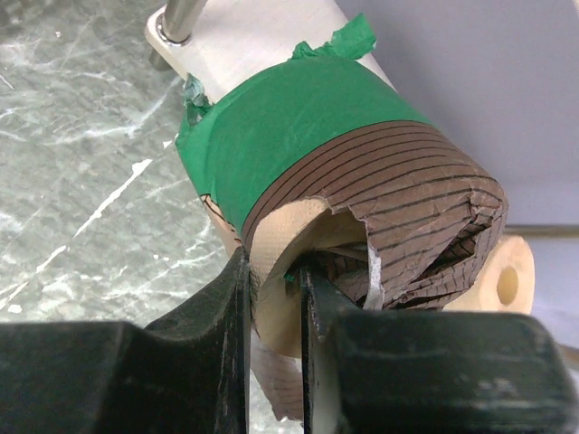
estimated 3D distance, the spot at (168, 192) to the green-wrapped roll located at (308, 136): 27.5 cm.
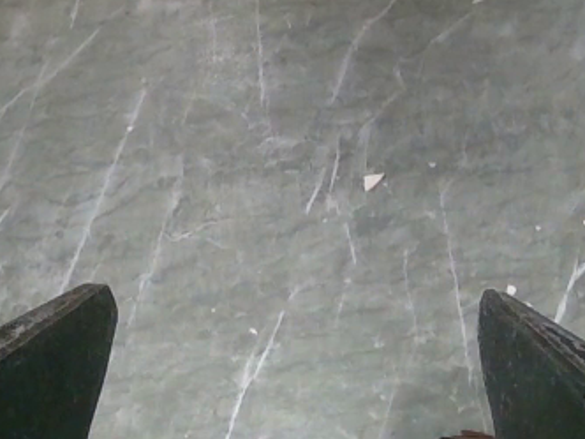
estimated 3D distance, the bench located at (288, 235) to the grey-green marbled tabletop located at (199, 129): 6.9 cm.
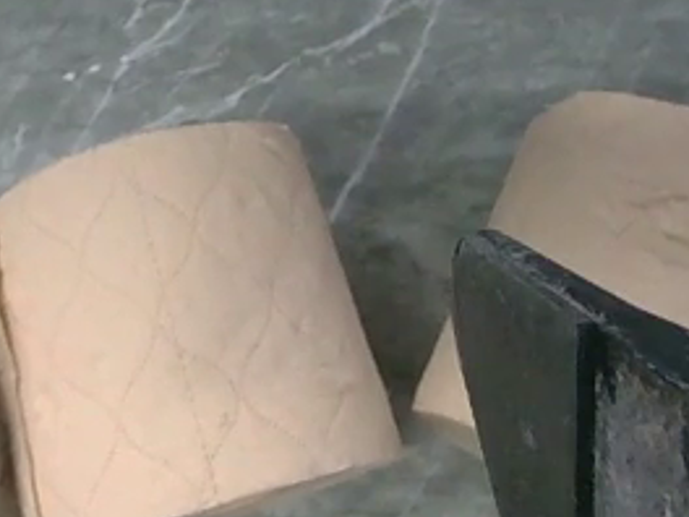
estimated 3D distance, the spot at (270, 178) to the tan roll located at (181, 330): 5.6 cm.
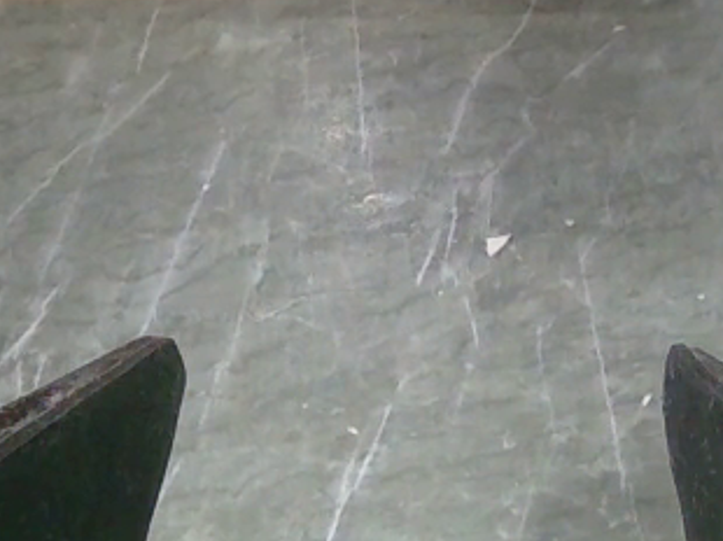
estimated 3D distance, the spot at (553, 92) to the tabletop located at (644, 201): 5.9 cm.
